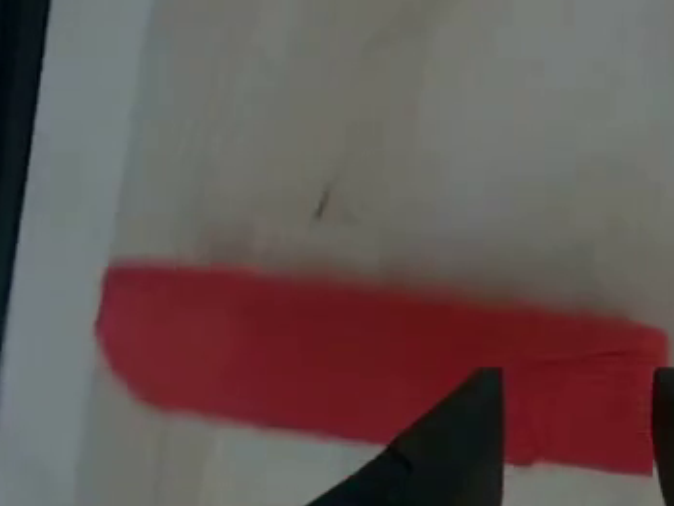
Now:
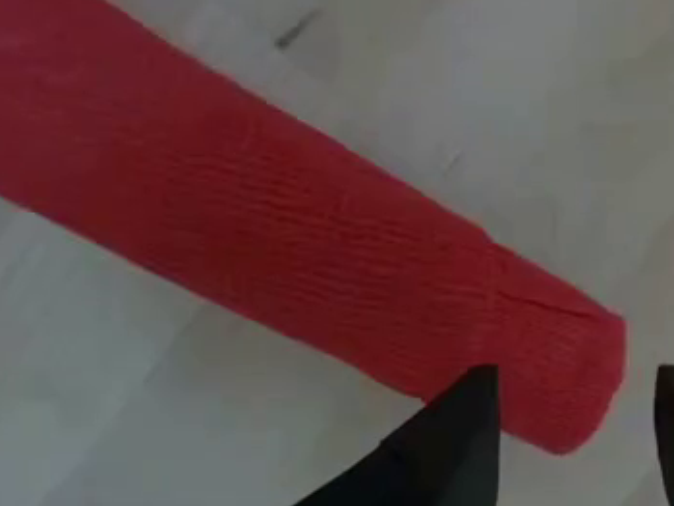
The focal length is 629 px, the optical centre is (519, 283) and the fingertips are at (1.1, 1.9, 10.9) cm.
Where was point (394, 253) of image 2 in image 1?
[439, 351]
